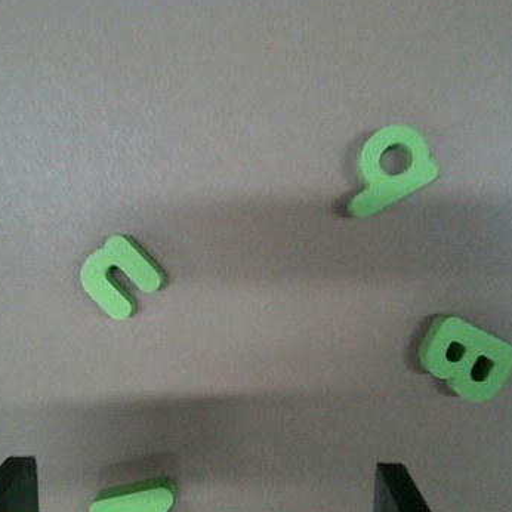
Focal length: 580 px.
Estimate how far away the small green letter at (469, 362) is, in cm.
21.9
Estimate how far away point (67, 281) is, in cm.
21.0
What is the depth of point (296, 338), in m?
0.214
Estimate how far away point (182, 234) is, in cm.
20.9
